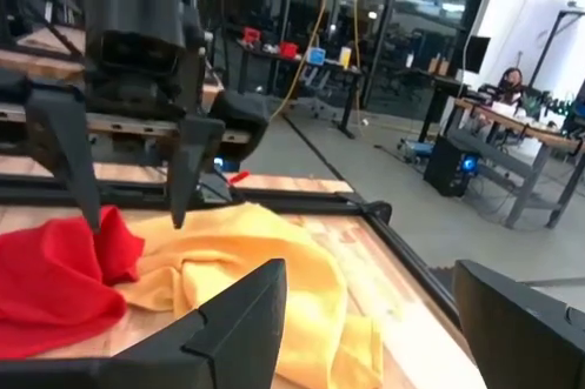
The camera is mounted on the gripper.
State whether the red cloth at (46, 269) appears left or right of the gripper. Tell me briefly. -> The lateral correction needed for the red cloth at (46, 269) is to the left.
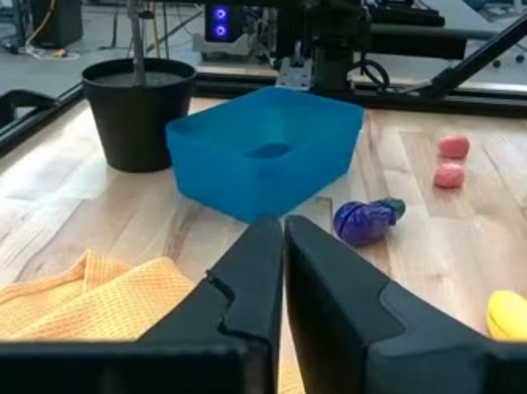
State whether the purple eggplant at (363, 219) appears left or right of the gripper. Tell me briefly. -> The lateral correction needed for the purple eggplant at (363, 219) is to the right.
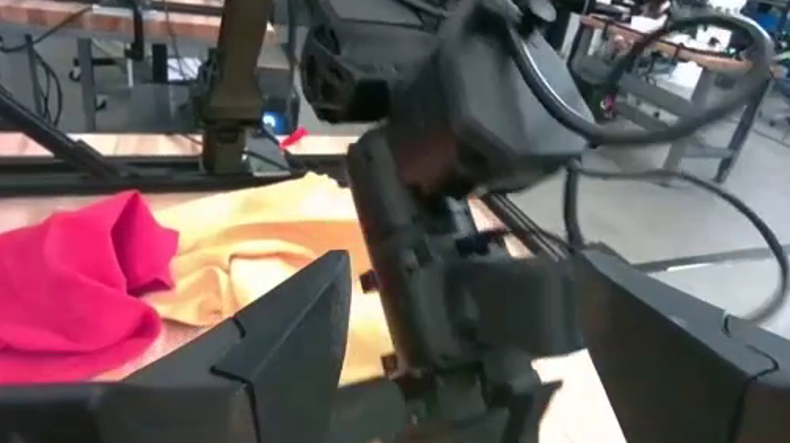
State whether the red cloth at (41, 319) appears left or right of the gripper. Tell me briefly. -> The lateral correction needed for the red cloth at (41, 319) is to the left.
